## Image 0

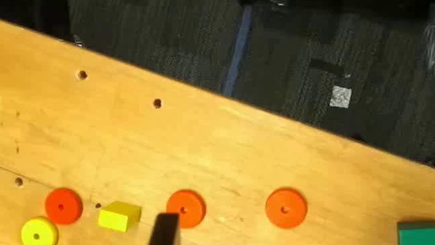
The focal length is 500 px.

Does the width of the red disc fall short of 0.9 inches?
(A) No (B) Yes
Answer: A
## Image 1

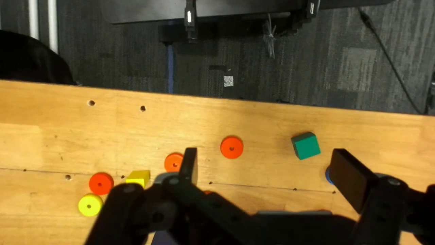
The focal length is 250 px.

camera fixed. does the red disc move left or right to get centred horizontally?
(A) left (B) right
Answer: B
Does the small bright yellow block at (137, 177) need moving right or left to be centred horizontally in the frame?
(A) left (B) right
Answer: B
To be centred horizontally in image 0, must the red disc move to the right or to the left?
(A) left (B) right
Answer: B
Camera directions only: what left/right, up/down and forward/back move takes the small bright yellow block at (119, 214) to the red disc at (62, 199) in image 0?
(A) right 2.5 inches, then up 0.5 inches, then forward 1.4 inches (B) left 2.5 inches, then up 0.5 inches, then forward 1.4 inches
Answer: B
